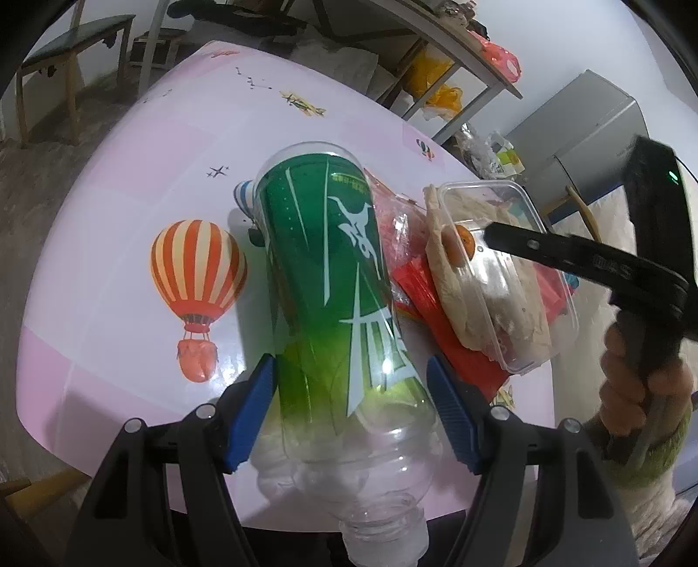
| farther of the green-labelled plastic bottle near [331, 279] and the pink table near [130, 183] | The pink table |
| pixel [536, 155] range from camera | 131.8 cm |
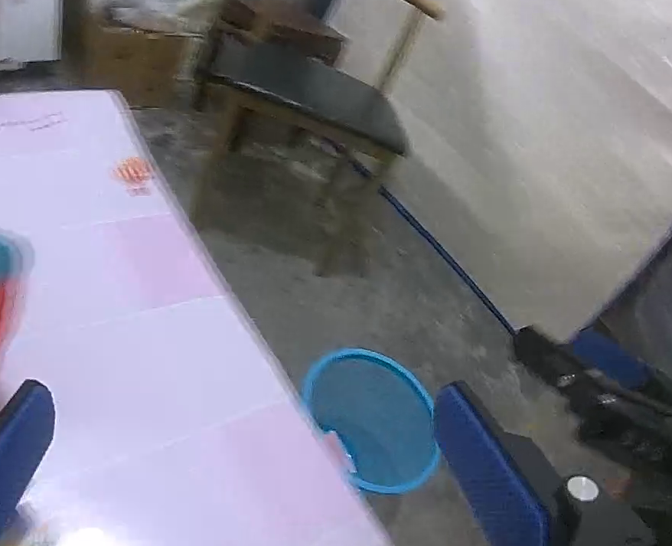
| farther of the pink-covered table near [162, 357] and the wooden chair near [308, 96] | The wooden chair |
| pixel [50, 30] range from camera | 117.7 cm |
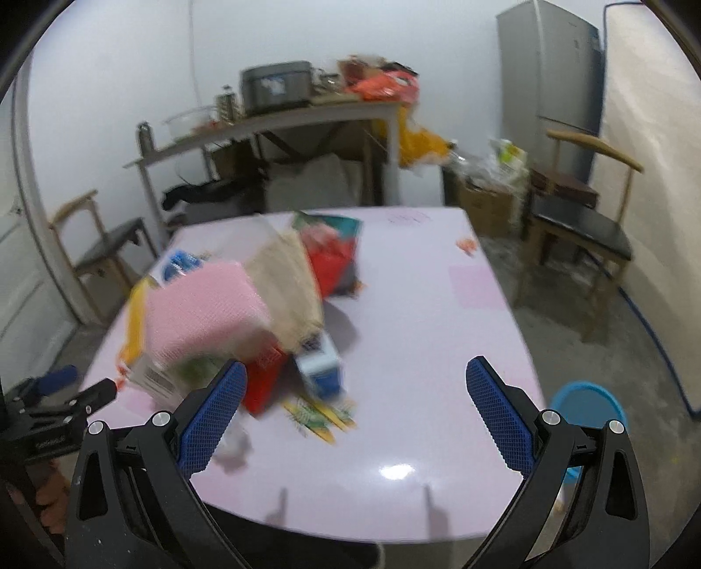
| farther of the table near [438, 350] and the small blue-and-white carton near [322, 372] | The table |
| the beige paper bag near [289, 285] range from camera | 27.3 cm |
